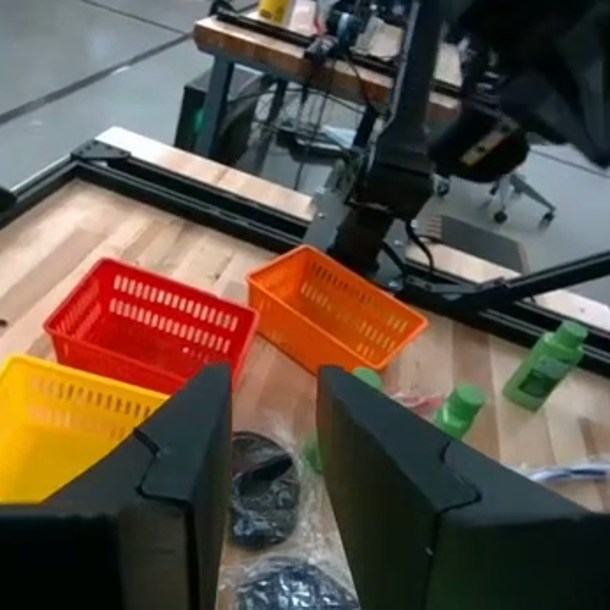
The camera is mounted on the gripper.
Question: In a top-bottom mirrored copy of this photo, which side shows the yellow basket seen at [51, 417], left or right?
Answer: left

Question: Suppose a robot must pull the yellow basket seen at [51, 417], not push it, so it ends up further off-centre in the image. Which side of the yellow basket seen at [51, 417] should the gripper hold, left or right?
Answer: left

